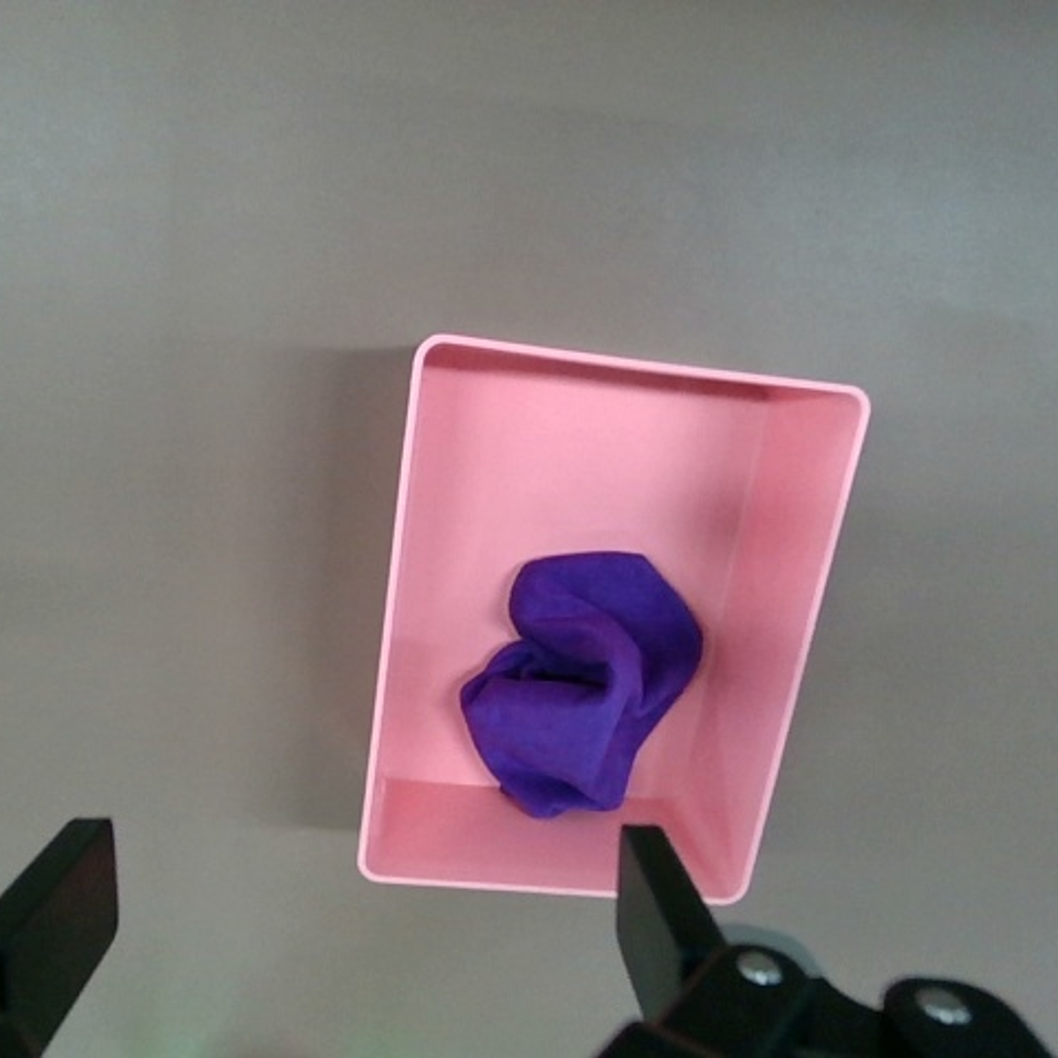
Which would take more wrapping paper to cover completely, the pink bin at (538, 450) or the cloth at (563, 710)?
the pink bin
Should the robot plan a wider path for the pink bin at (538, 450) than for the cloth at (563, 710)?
yes
